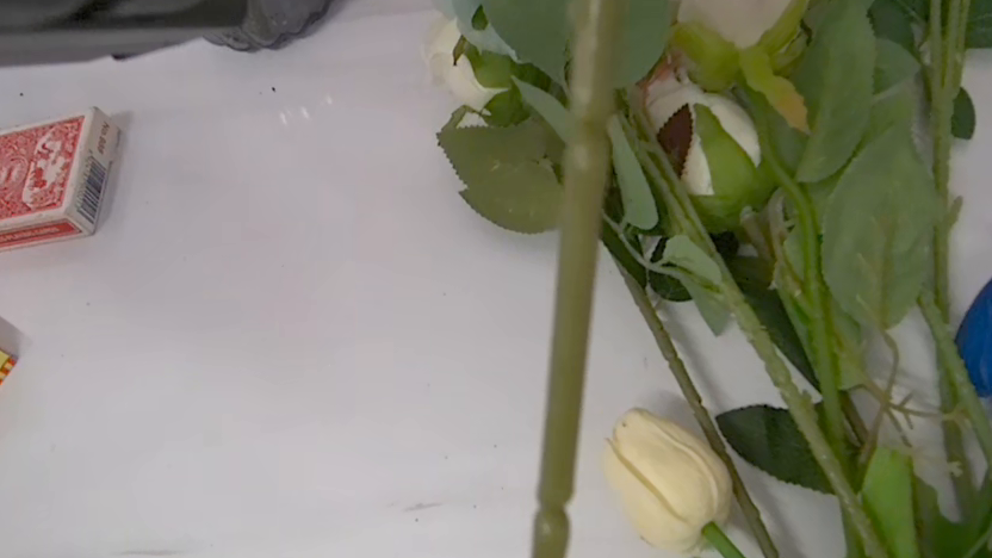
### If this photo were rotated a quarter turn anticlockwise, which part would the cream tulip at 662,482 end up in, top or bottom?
top

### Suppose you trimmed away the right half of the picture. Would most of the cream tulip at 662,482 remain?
no

